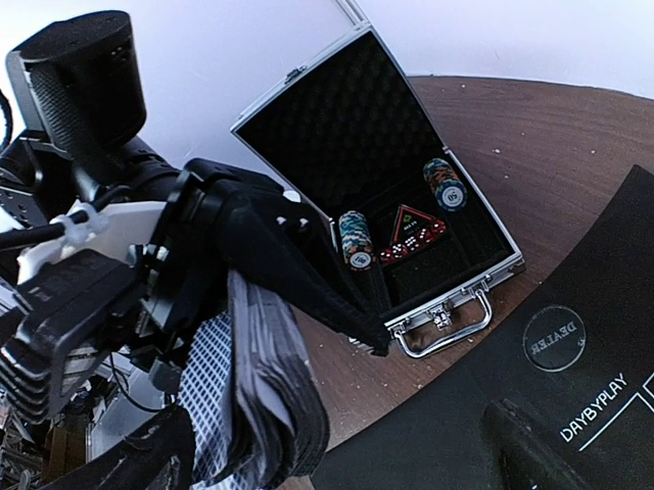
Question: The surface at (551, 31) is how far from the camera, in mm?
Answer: 373 millimetres

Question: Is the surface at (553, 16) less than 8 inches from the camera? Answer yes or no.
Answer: No

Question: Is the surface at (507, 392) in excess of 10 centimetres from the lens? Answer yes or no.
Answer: Yes

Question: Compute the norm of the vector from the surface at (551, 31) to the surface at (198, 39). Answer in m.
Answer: 0.614 metres

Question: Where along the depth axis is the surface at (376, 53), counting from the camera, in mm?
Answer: 347 millimetres

